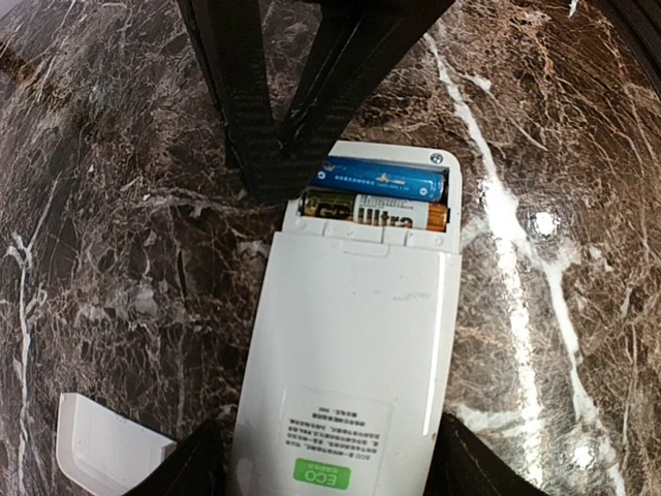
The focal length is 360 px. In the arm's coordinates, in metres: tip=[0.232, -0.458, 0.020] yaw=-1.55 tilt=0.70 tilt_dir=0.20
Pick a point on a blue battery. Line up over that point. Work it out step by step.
Blue battery: pixel (347, 175)
Where the gripper would land: (330, 437)
Offset right in the picture ~ 0.008 m
Offset up in the picture ~ 0.077 m
Picture right, in the arm's axes = (cos(yaw), sin(yaw)) = (cos(-1.55), sin(-1.55)) = (0.021, -1.000)
Picture up, in the arm's axes = (-sin(yaw), cos(yaw)) = (1.000, 0.021)
Move = offset right * picture right + offset up * picture up = 0.008 * (0.021, -1.000) + 0.077 * (1.000, 0.021) = (0.077, -0.006) m
Target = tip + move = (0.232, -0.458) + (0.077, -0.006) = (0.309, -0.464) m
Distance to move = sqrt(0.077**2 + (-0.006)**2) = 0.077 m
Lined up before the move (within 0.02 m)? 0.077 >= 0.02, so no
